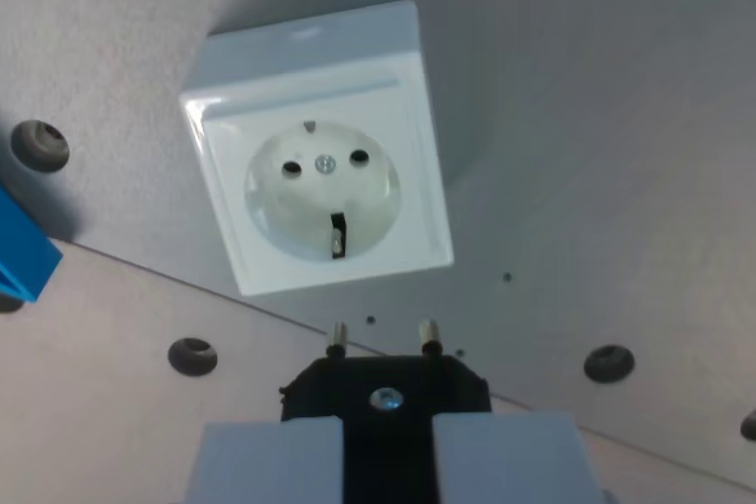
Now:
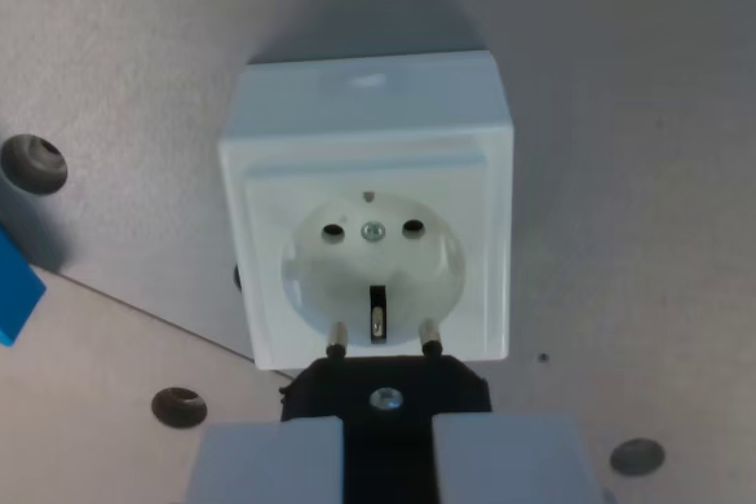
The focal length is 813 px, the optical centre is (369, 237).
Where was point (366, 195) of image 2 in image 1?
[307, 125]
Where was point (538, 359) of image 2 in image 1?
[501, 280]
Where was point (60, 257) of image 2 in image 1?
[72, 228]
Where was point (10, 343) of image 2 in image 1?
[34, 299]
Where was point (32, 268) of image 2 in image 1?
[49, 239]
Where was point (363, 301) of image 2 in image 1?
[325, 226]
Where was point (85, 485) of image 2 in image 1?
[120, 437]
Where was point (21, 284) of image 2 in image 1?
[39, 251]
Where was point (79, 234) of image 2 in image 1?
[85, 205]
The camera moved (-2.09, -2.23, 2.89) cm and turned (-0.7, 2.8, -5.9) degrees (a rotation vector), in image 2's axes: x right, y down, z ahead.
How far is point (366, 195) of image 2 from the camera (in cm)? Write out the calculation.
Same point in image 1: (307, 125)
Lens distortion: small
Without the rotation = (307, 125) rotated by (0.7, -2.8, 5.9) degrees = (279, 106)
Shift in y = 106 − 195 = -89 px
Pixels from centre = 106 − 237 = -131 px
Depth = (focal length × move down − pixels from centre × move ahead) / shift = (813 × (-2.23) − (-131) × 2.89) / (-89) = (-1812.99 − (-378.59)) / (-89) = -1434.4 / (-89) = 16.1 cm
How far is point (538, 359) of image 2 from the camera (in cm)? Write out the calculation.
Same point in image 1: (501, 280)
Lens distortion: small
Without the rotation = (501, 280) rotated by (0.7, -2.8, 5.9) degrees = (456, 281)
Shift in x = 456 − 538 = -82 px
Pixels from centre = 456 − 369 = 87 px
Depth = (focal length × move right − pixels from centre × move ahead) / shift = (813 × (-2.09) − 87 × 2.89) / (-82) = (-1699.17 − 251.43) / (-82) = -1950.6 / (-82) = 23.8 cm
